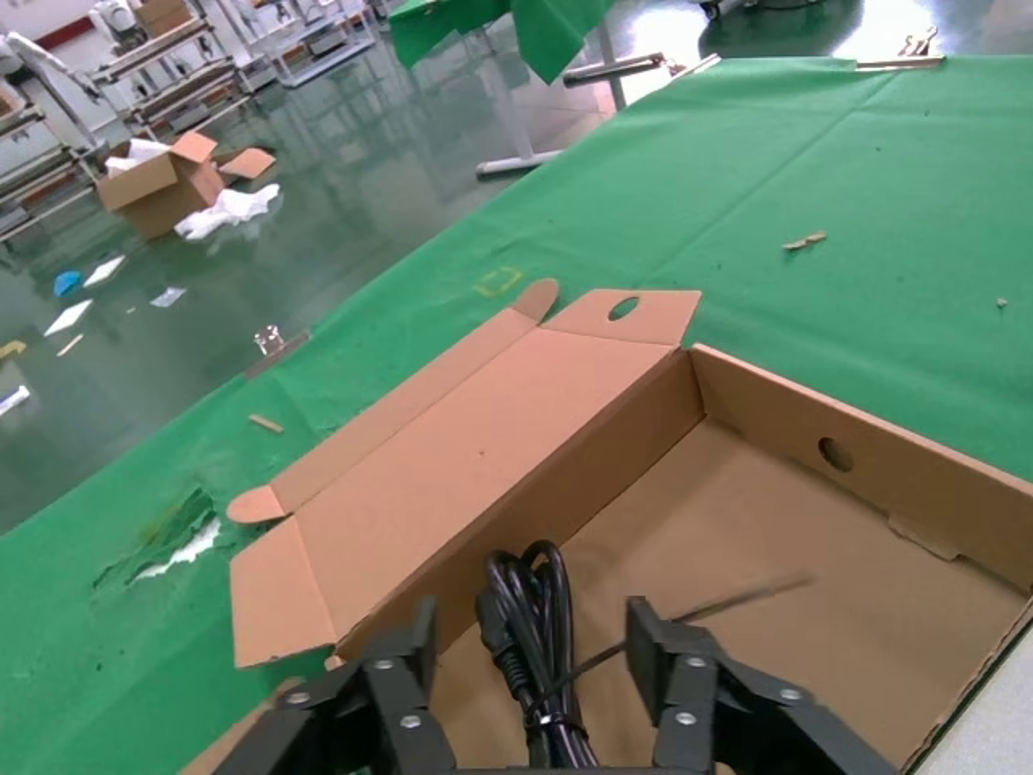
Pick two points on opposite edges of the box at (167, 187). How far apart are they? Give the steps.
Actual size ≈ 63.6 cm
Edge pixels: (119, 214), (211, 164)
Size in pixels = sqrt((211 - 119)^2 + (214 - 164)^2) = 105 px
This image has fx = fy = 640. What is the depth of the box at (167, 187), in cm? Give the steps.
Distance = focal length * actual size / size in pixels = 640 * 63.6 / 105 = 387.7 cm
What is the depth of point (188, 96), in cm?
606.5
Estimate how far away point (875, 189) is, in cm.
47.9
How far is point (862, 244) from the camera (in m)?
0.441
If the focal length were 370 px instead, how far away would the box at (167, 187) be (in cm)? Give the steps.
Distance = focal length * actual size / size in pixels = 370 * 63.6 / 105 = 224.1 cm
